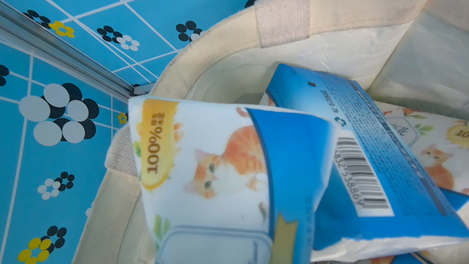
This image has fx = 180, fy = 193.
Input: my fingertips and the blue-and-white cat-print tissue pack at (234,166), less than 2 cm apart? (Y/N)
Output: N
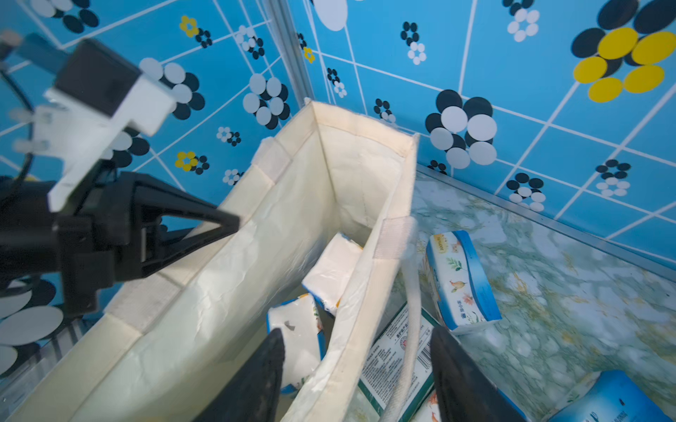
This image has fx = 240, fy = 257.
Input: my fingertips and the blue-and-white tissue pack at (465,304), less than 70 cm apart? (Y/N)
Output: Y
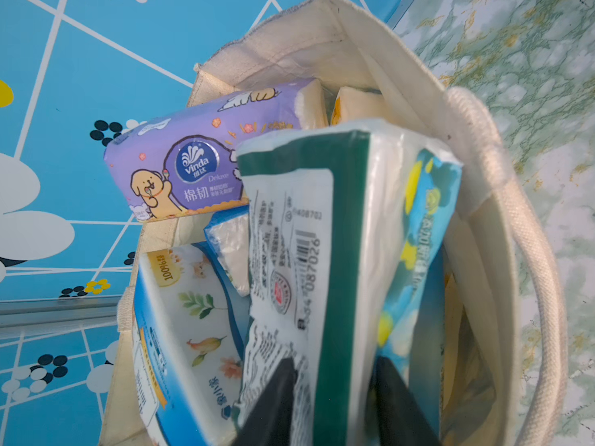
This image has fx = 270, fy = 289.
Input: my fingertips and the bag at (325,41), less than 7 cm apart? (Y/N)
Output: N
